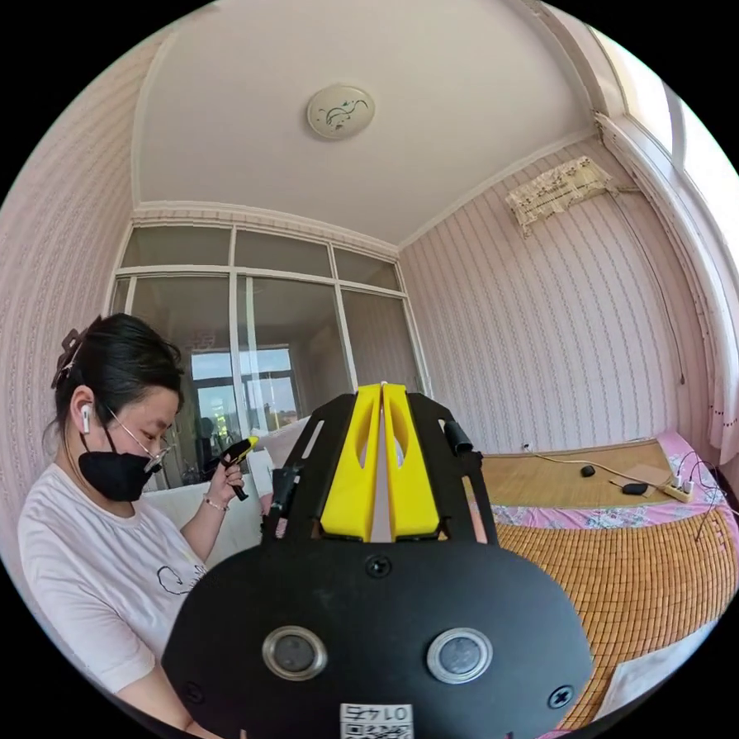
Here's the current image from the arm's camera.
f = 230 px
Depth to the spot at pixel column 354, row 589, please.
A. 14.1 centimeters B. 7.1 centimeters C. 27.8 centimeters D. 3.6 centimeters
D
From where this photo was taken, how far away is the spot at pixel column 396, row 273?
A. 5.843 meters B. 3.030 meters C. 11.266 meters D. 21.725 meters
B
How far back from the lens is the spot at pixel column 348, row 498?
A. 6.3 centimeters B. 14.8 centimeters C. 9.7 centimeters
A
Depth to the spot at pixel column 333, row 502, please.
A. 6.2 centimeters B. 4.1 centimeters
A
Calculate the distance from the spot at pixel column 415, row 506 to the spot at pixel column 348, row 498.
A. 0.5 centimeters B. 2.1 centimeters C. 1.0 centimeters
B
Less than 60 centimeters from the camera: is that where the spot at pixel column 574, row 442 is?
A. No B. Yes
A
